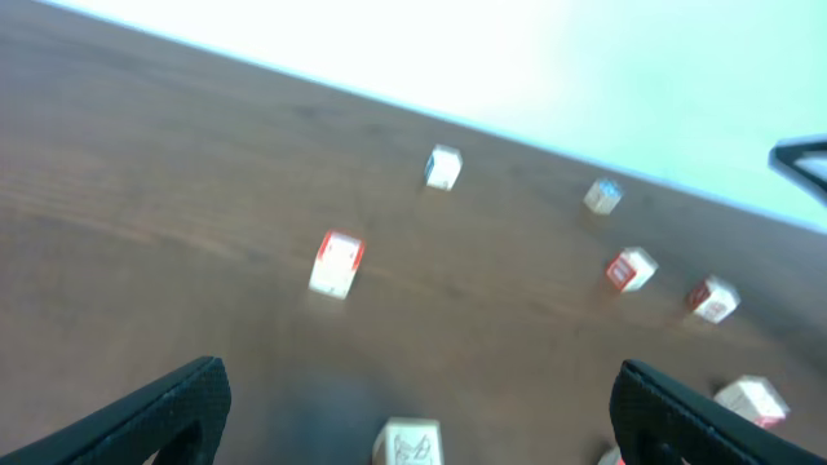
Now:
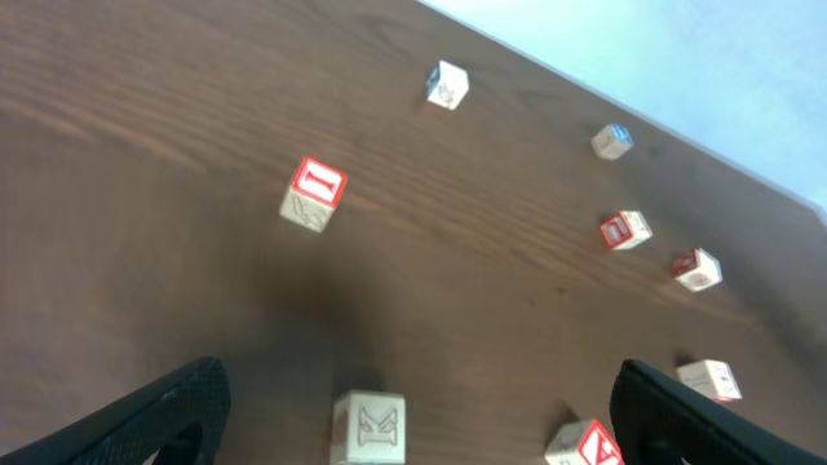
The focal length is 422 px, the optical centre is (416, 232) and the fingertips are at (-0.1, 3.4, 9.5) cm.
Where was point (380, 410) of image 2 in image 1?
[414, 437]
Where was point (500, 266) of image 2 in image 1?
[514, 315]
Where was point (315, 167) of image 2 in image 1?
[336, 240]
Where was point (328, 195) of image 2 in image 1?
[349, 263]
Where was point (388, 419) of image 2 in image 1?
[421, 445]
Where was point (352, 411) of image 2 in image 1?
[388, 440]
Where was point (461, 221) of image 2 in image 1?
[471, 279]
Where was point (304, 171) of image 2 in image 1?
[326, 245]
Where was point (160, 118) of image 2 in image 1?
[207, 221]
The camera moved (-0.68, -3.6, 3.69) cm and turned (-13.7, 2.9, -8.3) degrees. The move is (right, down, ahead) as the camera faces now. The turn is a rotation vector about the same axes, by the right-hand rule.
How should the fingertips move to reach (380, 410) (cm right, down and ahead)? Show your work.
Same point in image 1: (414, 437)
Lens distortion: small
Corrected for the turn = (414, 437) rotated by (13.7, -2.9, 8.3) degrees = (373, 320)
Disparity in y = 320 - 410 = -90 px
Pixels from centre = 320 - 232 = 88 px
Depth = (focal length * move down - pixels from centre * move ahead) / disparity = (422 * (-3.6) - 88 * 3.69) / (-90) = (-1519.2 - 324.72) / (-90) = -1843.92 / (-90) = 20.5 cm
Right of the camera = (x - centre x) * depth / focal length = (380 - 416) * 20.5 / 422 = -1.7 cm
Down from the camera = (y - centre y) * depth / focal length = (410 - 232) * 20.5 / 422 = 8.6 cm
From the fingertips = (right, down, depth) - fingertips = (-1.7, 8.6, 20.5) - (-0.1, 3.4, 9.5) = (-1.6, 5.2, 11.0) cm
Between the fingers? no
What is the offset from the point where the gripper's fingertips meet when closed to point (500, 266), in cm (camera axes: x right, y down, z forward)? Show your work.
Same point in image 1: (514, 315)
Lens distortion: small
Corrected for the turn = (514, 315) rotated by (13.7, -2.9, 8.3) degrees = (485, 224)
Disparity in y = 224 - 266 = -42 px
Pixels from centre = 224 - 232 = -8 px
Depth = (focal length * move down - pixels from centre * move ahead) / disparity = (422 * (-3.6) - (-8) * 3.69) / (-42) = (-1519.2 - (-29.52)) / (-42) = -1489.68 / (-42) = 35.5 cm
Right of the camera = (x - centre x) * depth / focal length = (500 - 416) * 35.5 / 422 = 7.1 cm
Down from the camera = (y - centre y) * depth / focal length = (266 - 232) * 35.5 / 422 = 2.9 cm
From the fingertips = (right, down, depth) - fingertips = (7.1, 2.9, 35.5) - (-0.1, 3.4, 9.5) = (7.2, -0.5, 26.0) cm
Between the fingers? no
